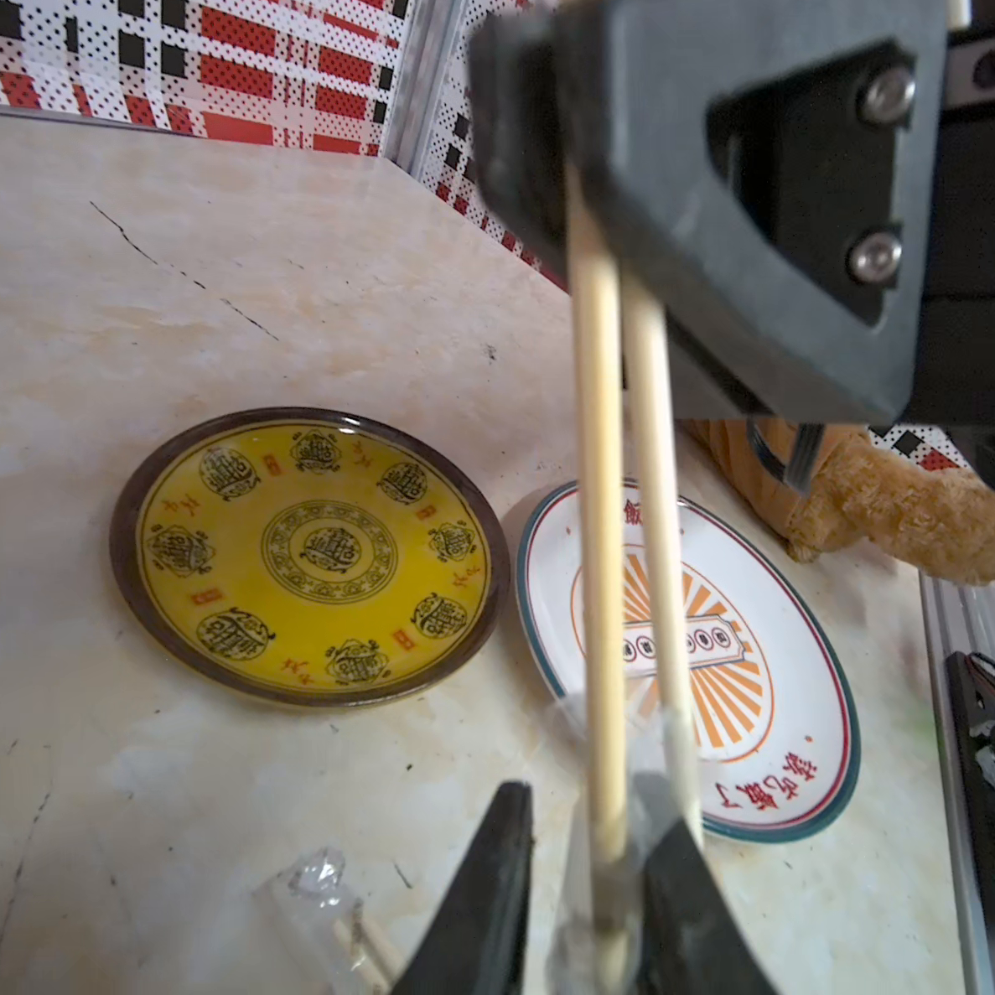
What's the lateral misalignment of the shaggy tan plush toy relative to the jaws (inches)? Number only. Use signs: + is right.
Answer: 8.9
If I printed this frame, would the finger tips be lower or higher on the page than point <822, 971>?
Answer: higher
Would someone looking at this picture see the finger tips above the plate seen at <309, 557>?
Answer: no
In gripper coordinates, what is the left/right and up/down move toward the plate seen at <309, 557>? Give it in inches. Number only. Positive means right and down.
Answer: [-4.5, 1.8]
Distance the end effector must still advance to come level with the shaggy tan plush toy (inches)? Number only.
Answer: 9.8
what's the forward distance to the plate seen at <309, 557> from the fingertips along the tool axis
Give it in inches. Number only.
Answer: 5.5
